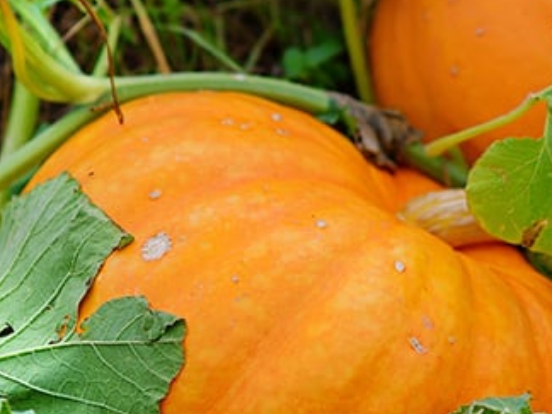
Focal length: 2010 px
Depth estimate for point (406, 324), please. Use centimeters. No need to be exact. 104
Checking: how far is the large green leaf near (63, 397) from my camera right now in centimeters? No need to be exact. 102
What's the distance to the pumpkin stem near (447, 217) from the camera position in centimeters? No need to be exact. 115
